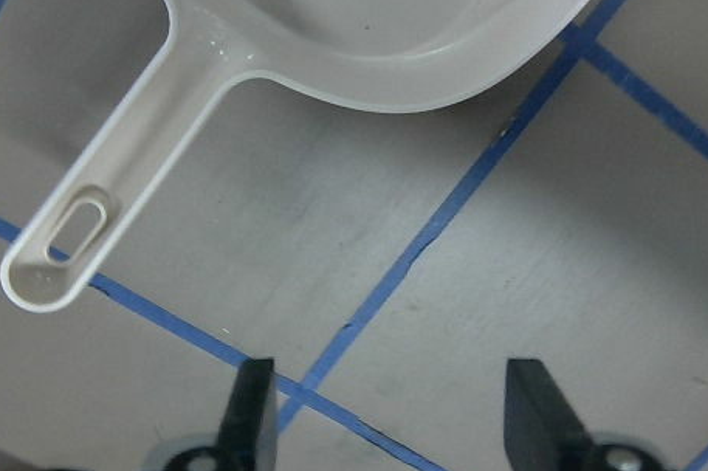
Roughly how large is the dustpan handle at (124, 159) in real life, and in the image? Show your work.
Actual span ≈ 14.4 cm
Opposite edges: (15, 303), (223, 31)
Span in the image = sqrt((223 - 15)^2 + (303 - 31)^2) = 342 px
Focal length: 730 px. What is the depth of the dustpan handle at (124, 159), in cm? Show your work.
Distance from the camera = focal length * actual span / span in the image = 730 * 14.4 / 342 = 30.7 cm
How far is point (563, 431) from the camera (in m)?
0.119
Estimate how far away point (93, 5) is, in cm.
33.4
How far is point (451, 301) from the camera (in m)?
0.400
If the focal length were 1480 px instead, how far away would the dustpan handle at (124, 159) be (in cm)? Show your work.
Distance from the camera = focal length * actual span / span in the image = 1480 * 14.4 / 342 = 62.3 cm
